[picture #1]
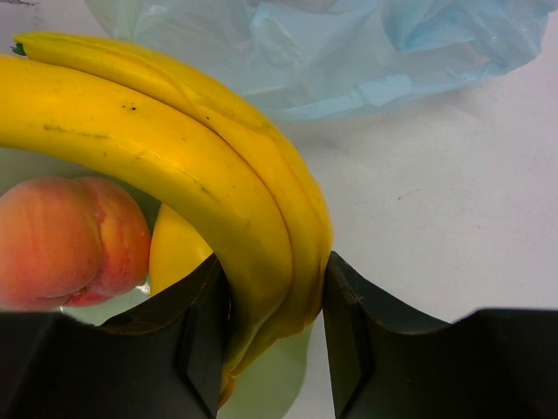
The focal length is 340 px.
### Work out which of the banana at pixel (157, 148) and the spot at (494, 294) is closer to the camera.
the banana at pixel (157, 148)

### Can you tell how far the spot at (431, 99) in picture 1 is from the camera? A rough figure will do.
about 0.27m

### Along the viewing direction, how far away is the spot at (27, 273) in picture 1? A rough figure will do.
about 0.15m

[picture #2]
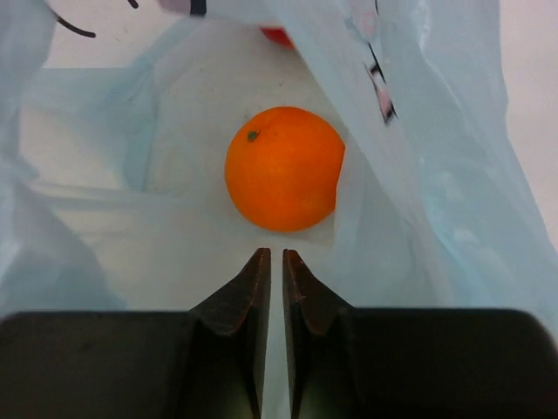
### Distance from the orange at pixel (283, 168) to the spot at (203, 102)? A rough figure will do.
about 0.12m

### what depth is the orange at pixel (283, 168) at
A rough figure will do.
about 0.19m

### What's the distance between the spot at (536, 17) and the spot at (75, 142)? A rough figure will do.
about 0.36m

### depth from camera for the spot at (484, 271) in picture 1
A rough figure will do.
about 0.27m

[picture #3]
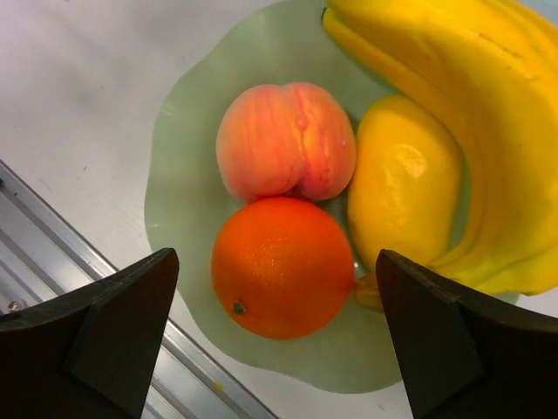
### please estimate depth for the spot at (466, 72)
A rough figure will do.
about 0.14m

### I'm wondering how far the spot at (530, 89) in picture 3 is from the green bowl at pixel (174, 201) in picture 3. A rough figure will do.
about 0.18m

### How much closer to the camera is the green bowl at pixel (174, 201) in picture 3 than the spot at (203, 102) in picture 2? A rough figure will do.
0.06m

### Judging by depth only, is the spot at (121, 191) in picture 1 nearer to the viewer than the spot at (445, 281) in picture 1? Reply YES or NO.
YES

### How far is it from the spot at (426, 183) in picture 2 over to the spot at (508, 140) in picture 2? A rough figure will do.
about 0.07m

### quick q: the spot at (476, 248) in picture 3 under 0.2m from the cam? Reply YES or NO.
YES

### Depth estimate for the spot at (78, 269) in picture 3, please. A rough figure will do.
about 0.26m

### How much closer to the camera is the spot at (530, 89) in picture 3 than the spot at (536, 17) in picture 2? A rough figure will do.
0.12m

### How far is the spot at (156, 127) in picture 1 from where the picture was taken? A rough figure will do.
about 0.09m

